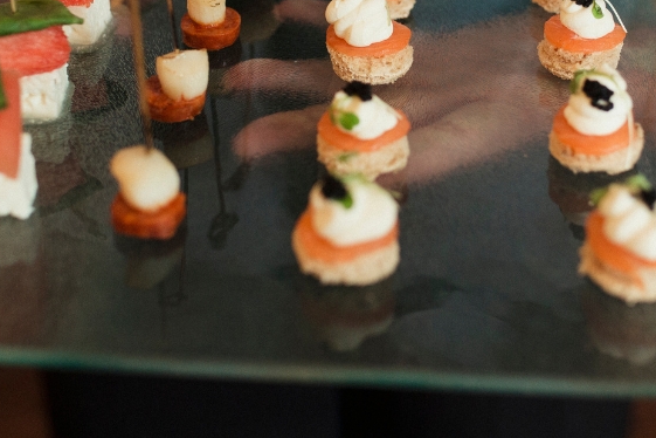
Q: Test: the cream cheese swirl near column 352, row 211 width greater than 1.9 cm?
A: yes
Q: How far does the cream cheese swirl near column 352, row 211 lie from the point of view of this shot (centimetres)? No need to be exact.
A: 57
